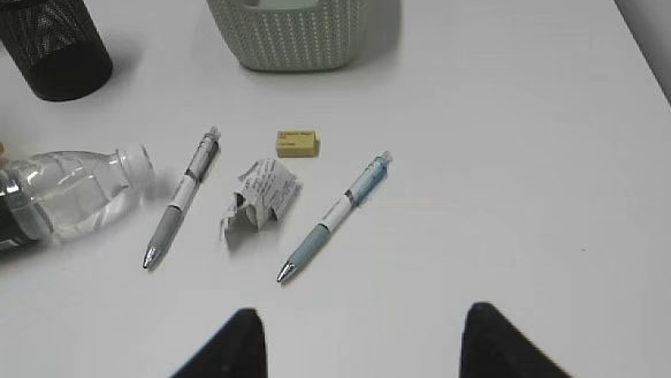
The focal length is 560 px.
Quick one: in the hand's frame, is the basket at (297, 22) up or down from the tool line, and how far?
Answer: It's 3.5 centimetres up.
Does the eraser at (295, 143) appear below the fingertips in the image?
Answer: No.
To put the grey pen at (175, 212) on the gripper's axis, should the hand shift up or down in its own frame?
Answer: Move down.
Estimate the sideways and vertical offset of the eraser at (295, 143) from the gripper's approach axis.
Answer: You'd move 5.1 centimetres to the left and 5.4 centimetres down.
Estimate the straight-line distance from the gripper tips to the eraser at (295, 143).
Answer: Around 36.5 centimetres, I'd say.
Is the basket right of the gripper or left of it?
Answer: Left, as far as I can tell.
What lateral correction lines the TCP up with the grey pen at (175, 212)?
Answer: Approximately 13.8 centimetres to the left.
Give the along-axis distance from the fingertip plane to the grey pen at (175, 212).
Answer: Estimated 30.1 centimetres.
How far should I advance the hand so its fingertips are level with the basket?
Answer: Around 41.4 centimetres forward.
